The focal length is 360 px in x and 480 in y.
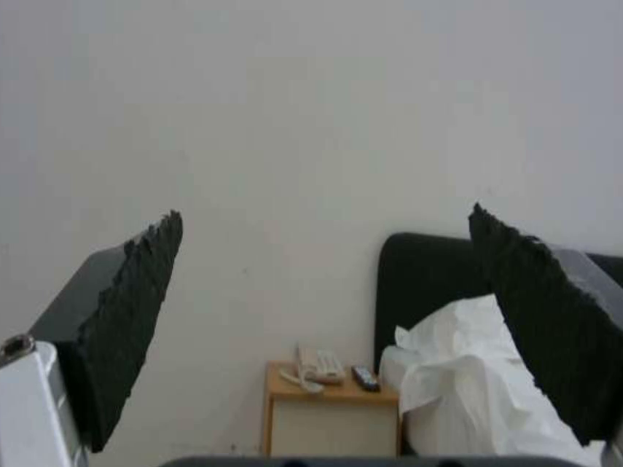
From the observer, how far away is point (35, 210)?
1.200 meters

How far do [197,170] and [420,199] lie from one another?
0.835m

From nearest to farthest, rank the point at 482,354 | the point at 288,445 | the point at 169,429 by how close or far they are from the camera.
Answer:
the point at 482,354, the point at 288,445, the point at 169,429

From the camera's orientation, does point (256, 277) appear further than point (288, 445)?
Yes

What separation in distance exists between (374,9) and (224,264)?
895mm

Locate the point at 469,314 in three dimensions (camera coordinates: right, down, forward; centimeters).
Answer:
(45.2, 17.4, 103.2)

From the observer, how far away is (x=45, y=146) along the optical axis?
1198mm

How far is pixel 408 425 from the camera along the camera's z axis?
999mm

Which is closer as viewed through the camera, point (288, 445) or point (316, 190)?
point (288, 445)

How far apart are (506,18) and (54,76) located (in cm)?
166.5

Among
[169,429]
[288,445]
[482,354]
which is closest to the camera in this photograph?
[482,354]

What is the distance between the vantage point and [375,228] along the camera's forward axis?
4.435 feet

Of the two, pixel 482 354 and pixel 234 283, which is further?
pixel 234 283

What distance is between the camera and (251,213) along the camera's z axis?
1293 mm

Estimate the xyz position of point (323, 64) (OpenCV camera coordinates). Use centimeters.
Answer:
(4.2, -46.6, 130.1)

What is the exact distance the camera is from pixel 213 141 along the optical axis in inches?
49.91

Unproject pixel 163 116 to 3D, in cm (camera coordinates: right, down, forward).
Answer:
(-52.7, -31.4, 124.2)

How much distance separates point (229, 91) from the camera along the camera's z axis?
126.6 cm

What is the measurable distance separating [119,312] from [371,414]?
40.68 inches

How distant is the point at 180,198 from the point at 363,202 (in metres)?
0.673

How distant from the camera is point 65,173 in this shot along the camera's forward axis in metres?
1.210

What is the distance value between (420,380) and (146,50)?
3.902 feet

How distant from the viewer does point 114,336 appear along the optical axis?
0.079 metres
